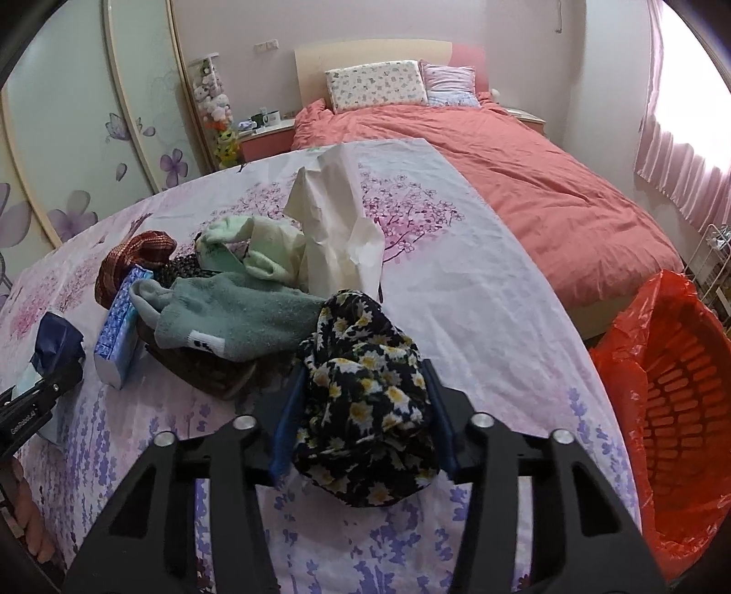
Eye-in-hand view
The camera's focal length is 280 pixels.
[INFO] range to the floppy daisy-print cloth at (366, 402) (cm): 7.9
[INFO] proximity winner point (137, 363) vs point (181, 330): point (181, 330)
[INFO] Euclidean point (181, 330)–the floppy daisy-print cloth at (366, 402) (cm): 9.4
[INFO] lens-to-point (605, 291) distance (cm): 49.8
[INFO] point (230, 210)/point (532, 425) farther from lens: point (230, 210)
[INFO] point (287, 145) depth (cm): 163.3
